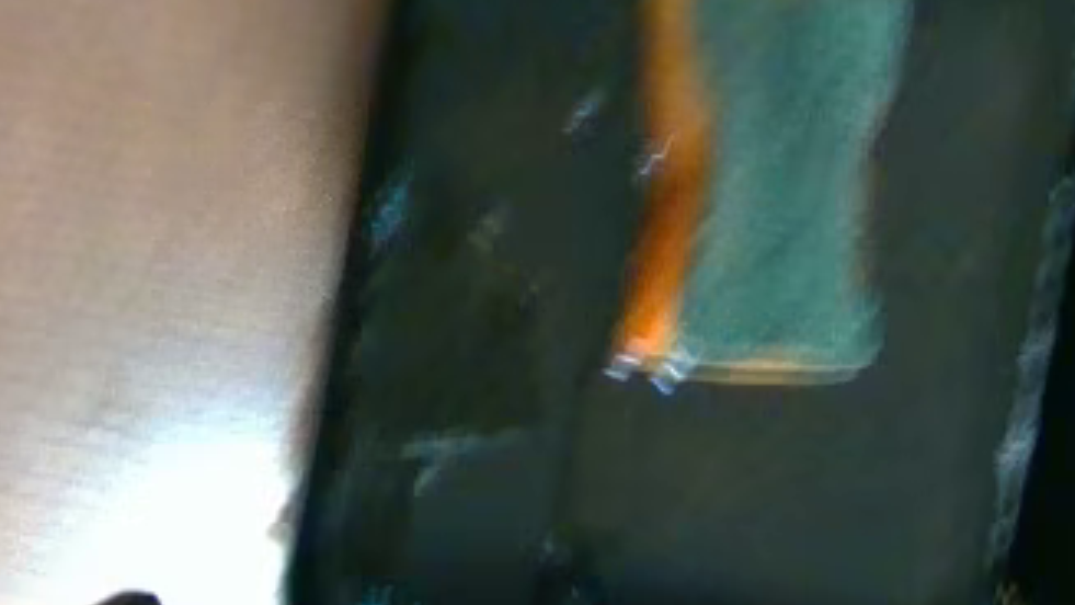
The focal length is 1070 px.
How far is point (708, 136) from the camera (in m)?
0.235
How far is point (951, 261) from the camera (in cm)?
27.3
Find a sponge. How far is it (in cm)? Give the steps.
Pixel: (774, 31)
Opposite edges: (653, 165), (866, 182)
Span in pixels = sqrt((866 - 653)^2 + (182 - 165)^2) = 214 px
Real span: about 4.8 cm
Depth = focal length * real span / span in pixels = 1070 * 4.8 / 214 = 24.0 cm
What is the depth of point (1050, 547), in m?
0.269
